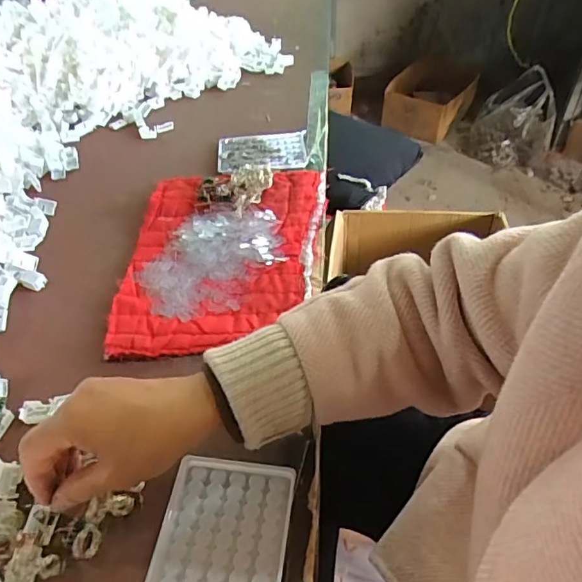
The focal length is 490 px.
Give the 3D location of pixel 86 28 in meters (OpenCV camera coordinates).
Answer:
(-0.381, -0.490, 0.913)

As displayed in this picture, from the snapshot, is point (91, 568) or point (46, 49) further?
point (46, 49)

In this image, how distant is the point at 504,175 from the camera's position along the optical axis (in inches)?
76.22

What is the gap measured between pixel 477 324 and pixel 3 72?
888 mm

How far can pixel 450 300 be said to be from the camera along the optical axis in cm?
32.8

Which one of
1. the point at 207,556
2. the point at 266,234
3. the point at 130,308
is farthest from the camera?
the point at 266,234

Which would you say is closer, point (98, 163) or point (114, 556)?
point (114, 556)

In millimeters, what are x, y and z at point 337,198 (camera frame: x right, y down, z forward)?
(98, -197, 1045)

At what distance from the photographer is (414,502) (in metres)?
0.451

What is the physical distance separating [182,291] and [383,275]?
9.82 inches

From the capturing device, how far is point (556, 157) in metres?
1.979

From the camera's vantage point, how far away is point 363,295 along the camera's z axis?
13.89 inches

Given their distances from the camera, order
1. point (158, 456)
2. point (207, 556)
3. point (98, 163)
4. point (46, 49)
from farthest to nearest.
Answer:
point (46, 49) > point (98, 163) > point (207, 556) > point (158, 456)

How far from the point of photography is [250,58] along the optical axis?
0.982m

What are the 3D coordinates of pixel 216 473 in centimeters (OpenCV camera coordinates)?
(-6.0, 14.8, 39.2)

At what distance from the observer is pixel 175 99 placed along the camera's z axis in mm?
899

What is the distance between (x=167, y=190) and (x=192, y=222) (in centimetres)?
8.7

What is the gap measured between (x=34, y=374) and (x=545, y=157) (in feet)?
6.789

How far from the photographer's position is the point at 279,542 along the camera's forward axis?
35.8 centimetres

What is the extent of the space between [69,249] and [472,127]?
186.9 centimetres

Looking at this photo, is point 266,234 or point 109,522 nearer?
point 109,522

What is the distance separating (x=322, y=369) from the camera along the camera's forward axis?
332 mm

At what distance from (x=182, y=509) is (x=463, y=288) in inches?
10.42
